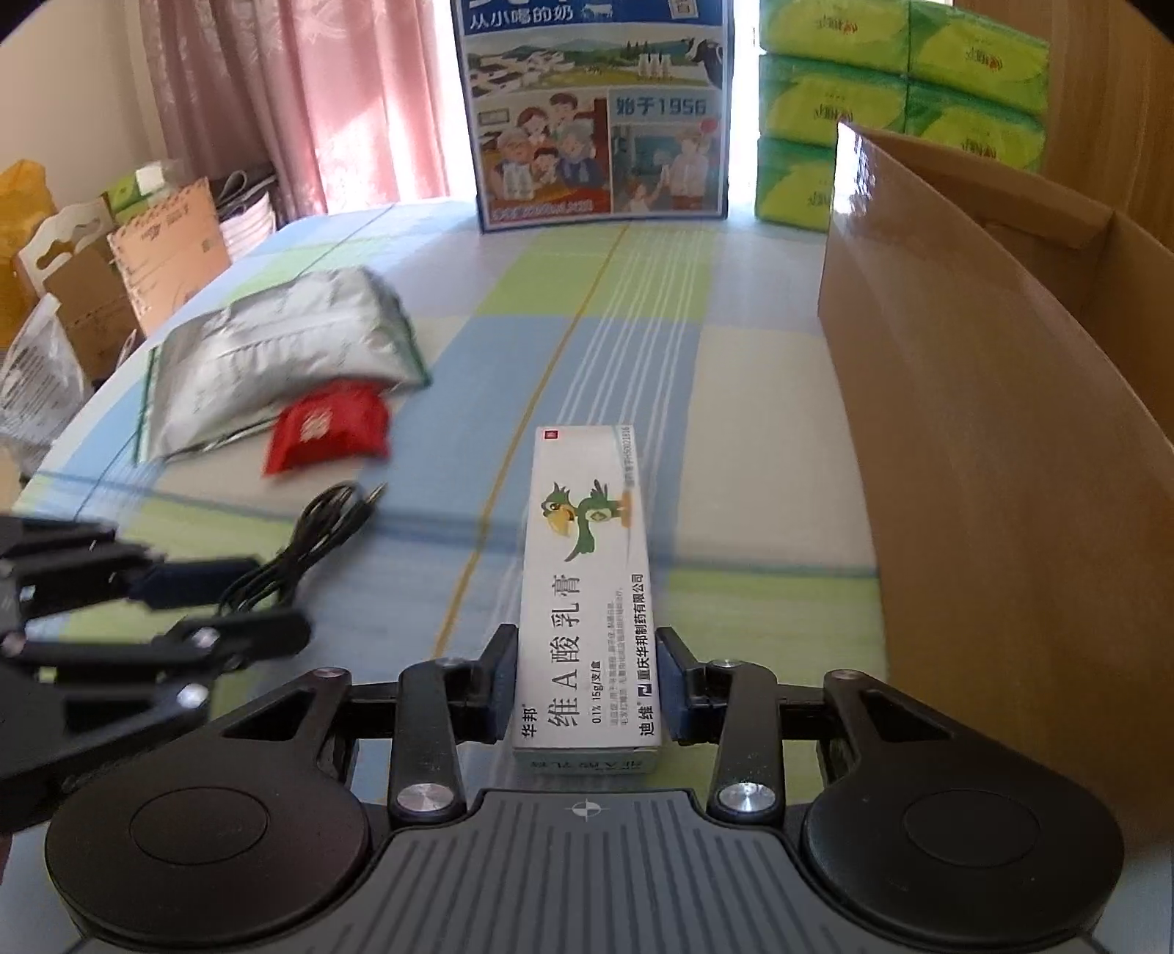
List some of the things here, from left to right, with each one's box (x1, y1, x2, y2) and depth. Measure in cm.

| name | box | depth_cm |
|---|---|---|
| brown cardboard box | [110, 179, 230, 335] | 84.6 |
| silver foil pouch | [136, 268, 430, 462] | 25.0 |
| red snack packet | [263, 382, 390, 476] | 24.0 |
| green tissue pack | [755, 137, 836, 232] | 39.6 |
| green tissue pack | [759, 54, 907, 147] | 34.2 |

